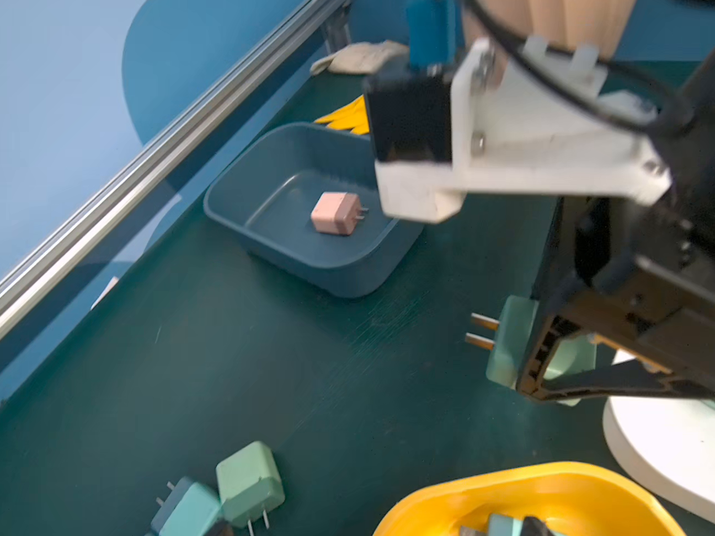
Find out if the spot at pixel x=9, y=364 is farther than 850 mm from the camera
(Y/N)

N.

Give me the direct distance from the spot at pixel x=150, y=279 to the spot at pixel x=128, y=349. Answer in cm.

Looks like 9.1 cm.

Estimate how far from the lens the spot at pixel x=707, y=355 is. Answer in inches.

Close to 3.6 in.

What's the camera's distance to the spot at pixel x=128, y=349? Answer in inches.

Roughly 16.0 in from the viewpoint.

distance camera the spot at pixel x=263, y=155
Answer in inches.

It's roughly 18.6 in from the lens.

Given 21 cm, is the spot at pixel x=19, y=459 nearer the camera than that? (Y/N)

N.

